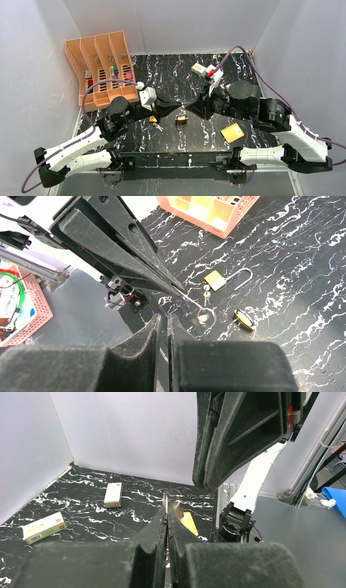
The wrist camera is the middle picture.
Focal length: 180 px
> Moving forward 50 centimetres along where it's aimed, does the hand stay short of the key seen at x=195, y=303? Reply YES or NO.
NO
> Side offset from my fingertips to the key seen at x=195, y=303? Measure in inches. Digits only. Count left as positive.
-3.2
